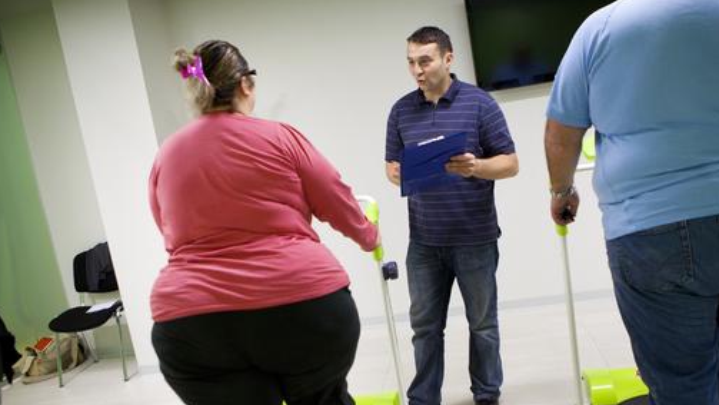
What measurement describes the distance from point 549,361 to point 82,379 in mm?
3060

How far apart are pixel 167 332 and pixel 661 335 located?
1150 millimetres

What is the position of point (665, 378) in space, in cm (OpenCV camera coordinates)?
(71, 41, 120)

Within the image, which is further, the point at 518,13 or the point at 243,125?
the point at 518,13

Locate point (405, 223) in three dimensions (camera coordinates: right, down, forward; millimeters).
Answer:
(306, 141, 3505)

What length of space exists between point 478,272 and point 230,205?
47.2 inches

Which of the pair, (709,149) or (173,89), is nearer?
(709,149)

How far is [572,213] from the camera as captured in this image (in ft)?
5.16

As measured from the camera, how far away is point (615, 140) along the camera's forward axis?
117 centimetres

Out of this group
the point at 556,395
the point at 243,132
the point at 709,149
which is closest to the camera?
the point at 709,149

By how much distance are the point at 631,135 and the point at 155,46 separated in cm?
308

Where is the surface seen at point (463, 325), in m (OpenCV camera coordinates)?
(0.67, 0.79, 3.40)

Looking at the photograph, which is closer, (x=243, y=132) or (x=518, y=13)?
(x=243, y=132)

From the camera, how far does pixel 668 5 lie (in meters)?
1.03

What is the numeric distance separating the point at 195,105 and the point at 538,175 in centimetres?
249

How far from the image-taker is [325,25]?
11.2 ft

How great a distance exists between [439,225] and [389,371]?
1208 millimetres

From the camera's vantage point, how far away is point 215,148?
1291 mm

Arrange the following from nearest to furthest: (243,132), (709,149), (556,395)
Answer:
(709,149) < (243,132) < (556,395)

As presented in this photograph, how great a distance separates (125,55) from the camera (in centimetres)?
323

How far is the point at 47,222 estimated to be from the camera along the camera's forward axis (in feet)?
13.3

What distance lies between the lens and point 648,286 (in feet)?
3.77

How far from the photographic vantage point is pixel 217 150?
1289mm
